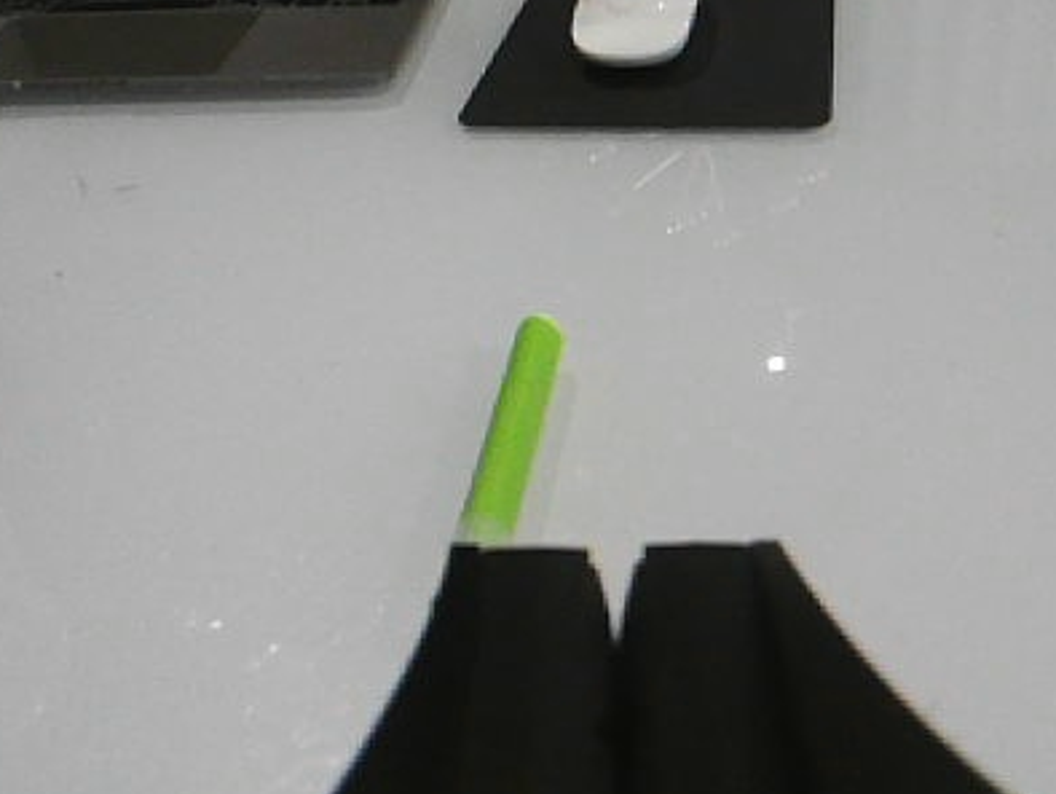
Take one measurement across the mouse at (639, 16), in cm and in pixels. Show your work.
Actual size ≈ 5.8 cm
Edges: (574, 16), (695, 16)
Size in the image = 695 − 574 = 121 px
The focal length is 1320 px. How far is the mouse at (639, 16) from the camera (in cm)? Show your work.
Depth = focal length × actual size ÷ size in the image = 1320 × 5.8 ÷ 121 = 63.3 cm
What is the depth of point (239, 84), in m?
0.625
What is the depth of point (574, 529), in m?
0.359
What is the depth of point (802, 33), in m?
0.647
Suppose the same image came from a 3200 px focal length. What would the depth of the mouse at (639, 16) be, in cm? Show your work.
Depth = focal length × actual size ÷ size in the image = 3200 × 5.8 ÷ 121 = 153.4 cm
